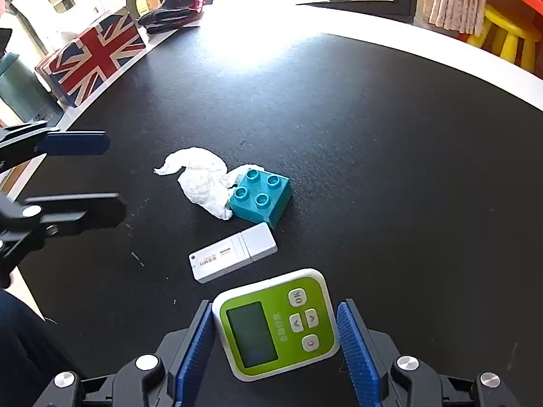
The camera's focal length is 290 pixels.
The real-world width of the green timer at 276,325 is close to 5cm.
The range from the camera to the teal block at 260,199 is 19cm.
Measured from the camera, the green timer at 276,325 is 11cm away.
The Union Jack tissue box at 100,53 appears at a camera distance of 33cm.
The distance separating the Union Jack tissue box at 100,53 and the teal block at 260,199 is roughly 40cm.
